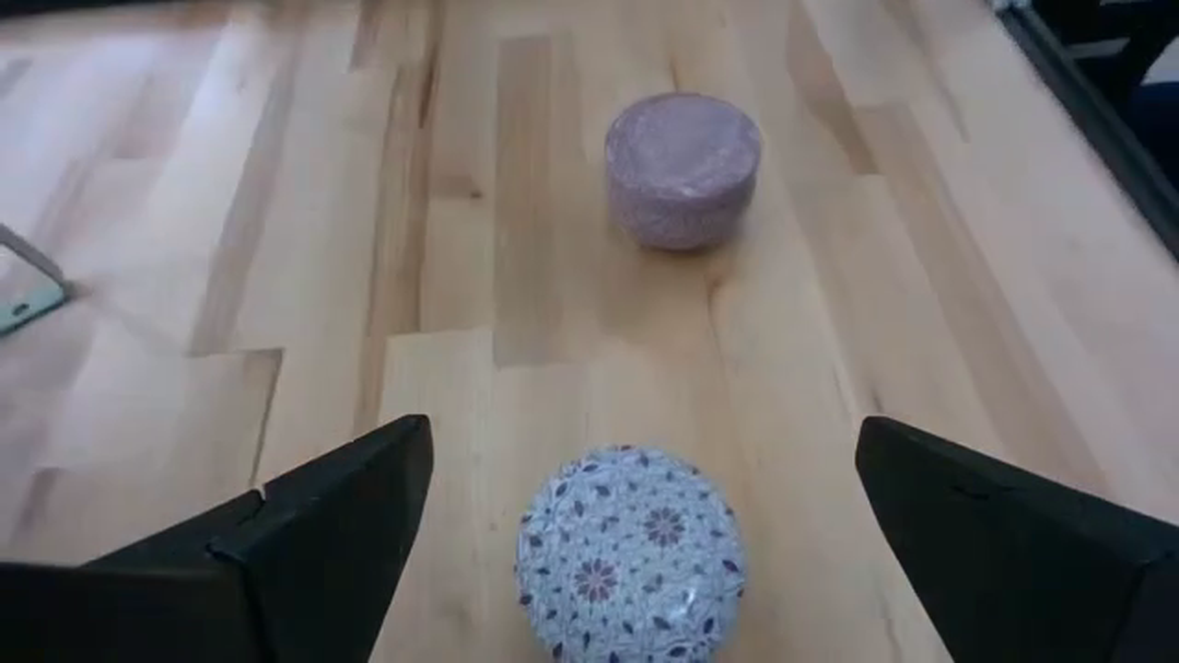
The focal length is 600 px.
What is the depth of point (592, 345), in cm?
23.3
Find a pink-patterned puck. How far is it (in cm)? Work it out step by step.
Position in the image: (682, 139)
Edges: (683, 94), (683, 249)
Size in the image = 249 - 94 = 155 px
Physical size ≈ 6.3 cm
Depth = focal length · physical size / size in the image = 600 · 6.3 / 155 = 24.4 cm
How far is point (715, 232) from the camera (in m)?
0.239
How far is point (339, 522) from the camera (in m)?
0.075
